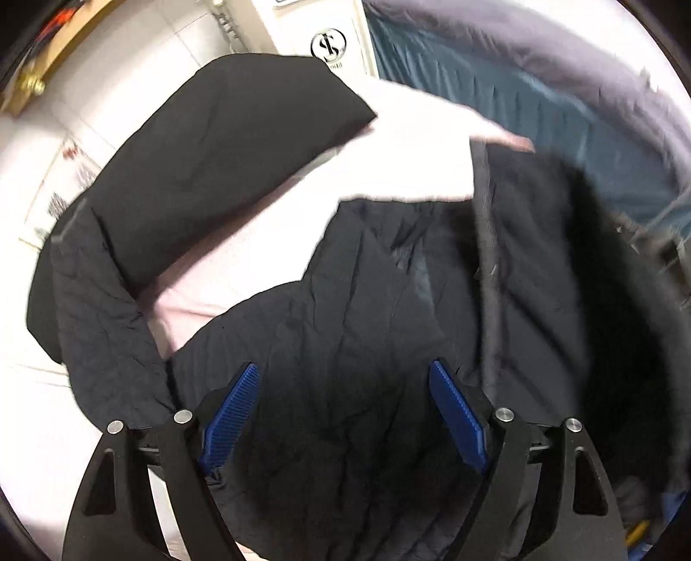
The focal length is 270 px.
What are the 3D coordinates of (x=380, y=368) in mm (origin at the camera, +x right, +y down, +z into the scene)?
(23, 46, 148)

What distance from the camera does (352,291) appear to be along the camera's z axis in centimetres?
17.1

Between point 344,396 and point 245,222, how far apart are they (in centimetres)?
22.1

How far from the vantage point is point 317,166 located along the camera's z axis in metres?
0.287

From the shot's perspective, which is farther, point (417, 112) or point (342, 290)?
point (417, 112)

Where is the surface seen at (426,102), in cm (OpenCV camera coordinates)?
(12.1, -26.2, 28.7)

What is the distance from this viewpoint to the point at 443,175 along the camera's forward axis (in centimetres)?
25.1

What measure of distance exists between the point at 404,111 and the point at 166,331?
0.409 m

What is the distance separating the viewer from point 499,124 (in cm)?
68.5

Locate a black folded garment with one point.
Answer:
[225,160]

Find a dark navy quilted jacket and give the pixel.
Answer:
(346, 324)

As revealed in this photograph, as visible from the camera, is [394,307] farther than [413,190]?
No

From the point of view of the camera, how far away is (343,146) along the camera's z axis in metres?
0.289

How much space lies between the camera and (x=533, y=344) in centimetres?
12.9

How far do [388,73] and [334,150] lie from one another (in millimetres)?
1285

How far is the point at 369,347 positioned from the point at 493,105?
3.225 ft

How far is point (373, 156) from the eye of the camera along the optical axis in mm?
278

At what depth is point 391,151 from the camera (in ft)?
0.902

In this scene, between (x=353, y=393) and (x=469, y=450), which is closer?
(x=469, y=450)
